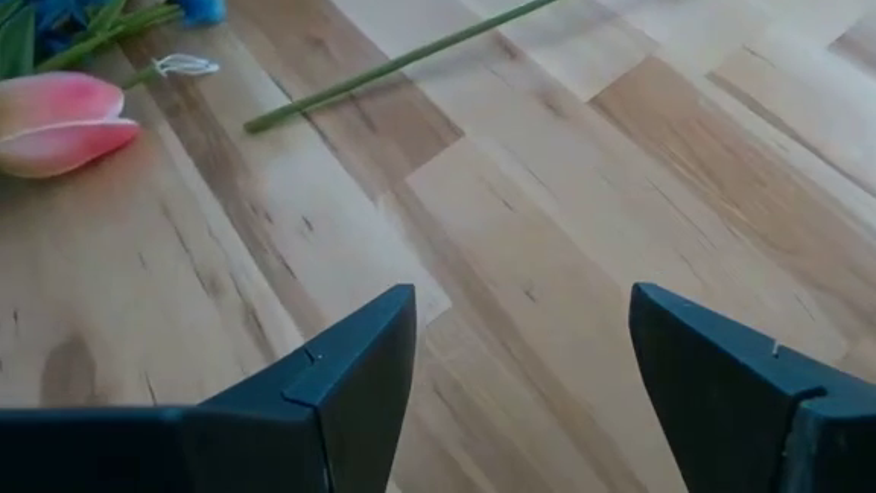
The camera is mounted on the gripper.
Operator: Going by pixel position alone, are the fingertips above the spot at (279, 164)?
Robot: No.
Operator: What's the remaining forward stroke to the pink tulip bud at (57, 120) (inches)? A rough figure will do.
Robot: 3 in.
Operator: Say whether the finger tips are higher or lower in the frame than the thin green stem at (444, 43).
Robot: The finger tips are lower in the frame.
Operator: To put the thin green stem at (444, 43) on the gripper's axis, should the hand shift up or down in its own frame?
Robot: It's up.
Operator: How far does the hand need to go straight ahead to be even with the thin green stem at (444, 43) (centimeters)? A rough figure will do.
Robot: 13 cm more.
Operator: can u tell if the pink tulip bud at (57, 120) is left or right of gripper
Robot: Left, that's it.
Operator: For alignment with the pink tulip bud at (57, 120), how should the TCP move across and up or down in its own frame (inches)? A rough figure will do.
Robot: The gripper should go 6 in left and 1 in up.
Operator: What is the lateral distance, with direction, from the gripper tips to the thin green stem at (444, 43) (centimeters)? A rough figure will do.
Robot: 3 cm left, approximately.
